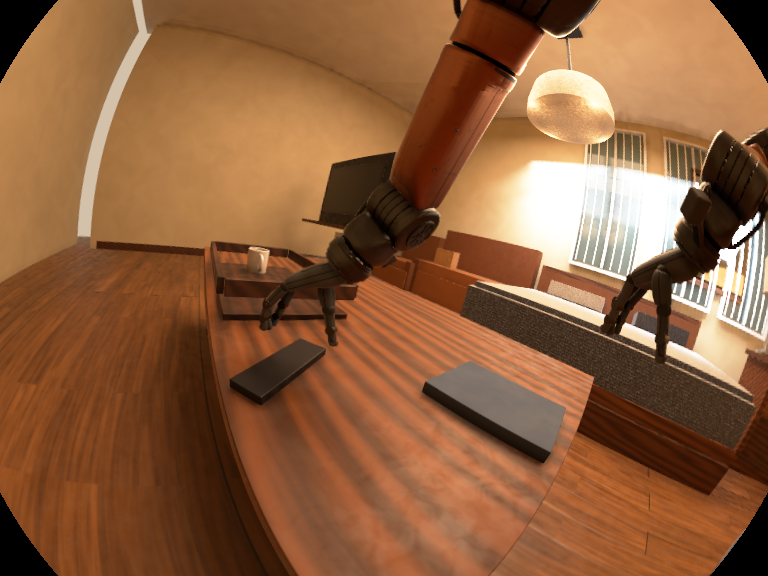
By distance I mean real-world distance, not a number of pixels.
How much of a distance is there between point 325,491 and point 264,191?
3561mm

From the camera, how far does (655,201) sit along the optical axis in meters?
1.71

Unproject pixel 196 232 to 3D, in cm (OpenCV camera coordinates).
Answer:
(-234.0, -69.3, 264.2)

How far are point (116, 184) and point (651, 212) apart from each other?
6194mm

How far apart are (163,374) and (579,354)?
189.3 cm

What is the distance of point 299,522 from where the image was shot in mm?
142

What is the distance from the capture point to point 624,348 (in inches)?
33.77

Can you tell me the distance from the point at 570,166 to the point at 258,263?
3.63 m

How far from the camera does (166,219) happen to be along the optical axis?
91.98 inches

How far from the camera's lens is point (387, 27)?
6.039 ft

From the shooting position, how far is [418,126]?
0.20m

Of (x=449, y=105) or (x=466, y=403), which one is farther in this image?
(x=466, y=403)

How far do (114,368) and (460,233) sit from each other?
12.655 ft

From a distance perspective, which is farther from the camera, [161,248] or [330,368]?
[161,248]

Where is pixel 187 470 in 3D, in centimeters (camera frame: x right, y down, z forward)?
(-52.7, 48.9, 43.9)

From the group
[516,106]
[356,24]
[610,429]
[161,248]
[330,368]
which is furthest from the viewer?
[516,106]

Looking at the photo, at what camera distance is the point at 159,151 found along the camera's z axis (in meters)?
2.00

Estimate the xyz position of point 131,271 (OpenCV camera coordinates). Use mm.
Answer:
(-2262, -148, 1570)

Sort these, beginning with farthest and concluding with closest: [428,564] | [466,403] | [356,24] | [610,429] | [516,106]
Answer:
[516,106], [356,24], [610,429], [466,403], [428,564]

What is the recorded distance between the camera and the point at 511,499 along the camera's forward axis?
190 mm

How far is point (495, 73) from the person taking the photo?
0.14 meters

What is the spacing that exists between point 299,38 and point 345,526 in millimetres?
3999

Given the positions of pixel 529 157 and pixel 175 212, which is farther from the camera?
pixel 529 157
